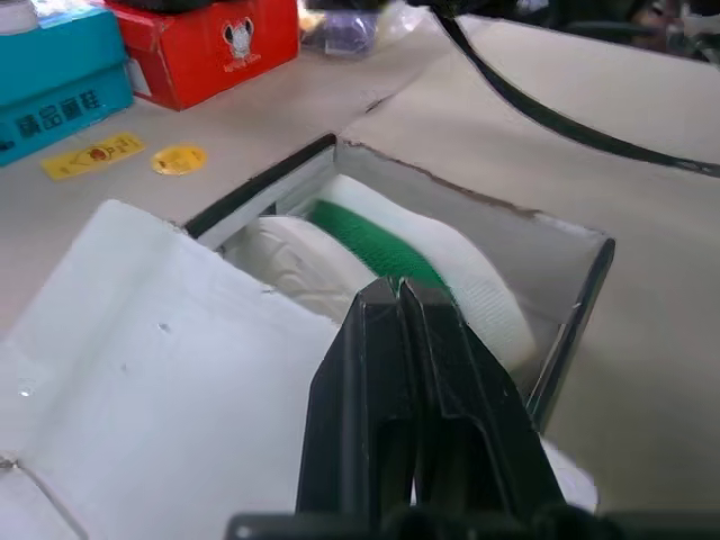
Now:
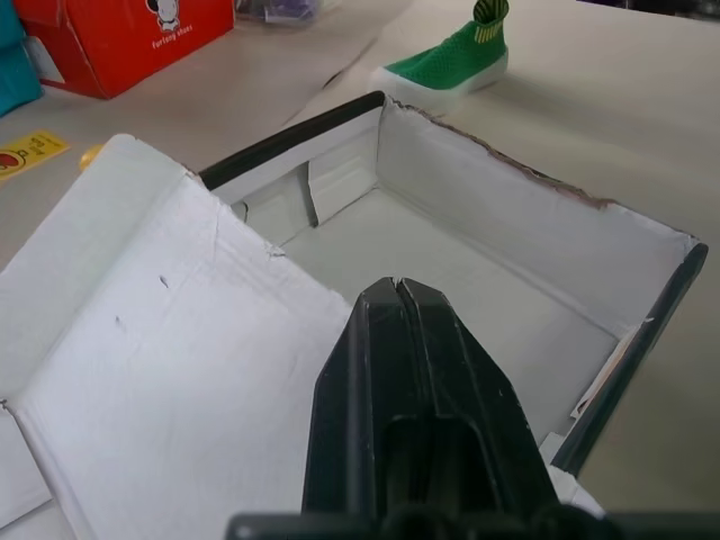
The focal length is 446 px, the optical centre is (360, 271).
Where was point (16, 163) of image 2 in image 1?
[104, 157]
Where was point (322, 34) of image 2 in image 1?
[374, 66]
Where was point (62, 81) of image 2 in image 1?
[149, 94]
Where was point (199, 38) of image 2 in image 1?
[266, 64]
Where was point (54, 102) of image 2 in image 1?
[141, 111]
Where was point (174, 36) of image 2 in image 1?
[244, 63]
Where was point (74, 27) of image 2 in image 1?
[163, 52]
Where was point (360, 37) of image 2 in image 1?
[408, 70]
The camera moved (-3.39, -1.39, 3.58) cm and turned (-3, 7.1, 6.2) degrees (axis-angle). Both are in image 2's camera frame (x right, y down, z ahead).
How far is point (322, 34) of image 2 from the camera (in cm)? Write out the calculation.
Match in image 1: (374, 66)
Lens distortion: small
Corrected for the turn = (374, 66) rotated by (3, -7.1, -6.2) degrees = (294, 38)
Shift in x = 294 − 322 = -28 px
Pixels from centre = 294 − 360 = -66 px
Depth = (focal length × move right − pixels from centre × move ahead) ÷ shift = (446 × (-3.39) − (-66) × 3.58) ÷ (-28) = (-1511.94 − (-236.28)) ÷ (-28) = -1275.66 ÷ (-28) = 45.6 cm
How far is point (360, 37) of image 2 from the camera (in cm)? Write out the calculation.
Match in image 1: (408, 70)
Lens distortion: small
Corrected for the turn = (408, 70) rotated by (3, -7.1, -6.2) degrees = (329, 41)
Shift in x = 329 − 360 = -31 px
Pixels from centre = 329 − 360 = -31 px
Depth = (focal length × move right − pixels from centre × move ahead) ÷ shift = (446 × (-3.39) − (-31) × 3.58) ÷ (-31) = (-1511.94 − (-110.98)) ÷ (-31) = -1400.96 ÷ (-31) = 45.2 cm
